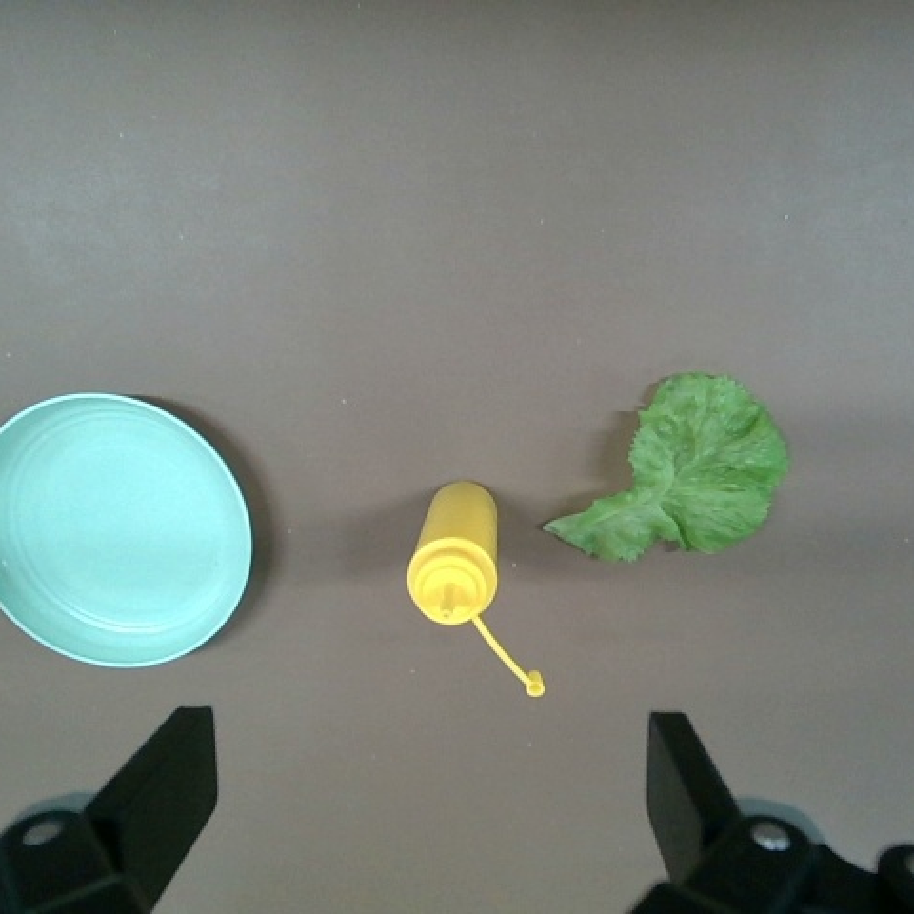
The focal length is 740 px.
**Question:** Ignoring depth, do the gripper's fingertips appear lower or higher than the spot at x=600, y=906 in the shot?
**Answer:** The gripper's fingertips are higher in the shot.

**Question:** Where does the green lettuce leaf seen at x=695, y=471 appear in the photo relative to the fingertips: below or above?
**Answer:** In the photo, the green lettuce leaf seen at x=695, y=471 is above the fingertips.

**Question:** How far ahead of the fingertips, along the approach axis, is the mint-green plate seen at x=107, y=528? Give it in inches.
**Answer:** Something like 14.2 in.

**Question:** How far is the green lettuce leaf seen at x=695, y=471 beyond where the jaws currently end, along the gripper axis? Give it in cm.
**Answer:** About 34.0 cm.

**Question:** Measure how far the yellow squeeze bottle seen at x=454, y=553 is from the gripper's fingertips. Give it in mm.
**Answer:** Something like 216 mm.

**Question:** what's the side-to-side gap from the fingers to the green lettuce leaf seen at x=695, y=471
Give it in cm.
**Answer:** 15.7 cm right, more or less.

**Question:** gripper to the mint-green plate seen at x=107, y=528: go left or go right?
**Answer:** Left!

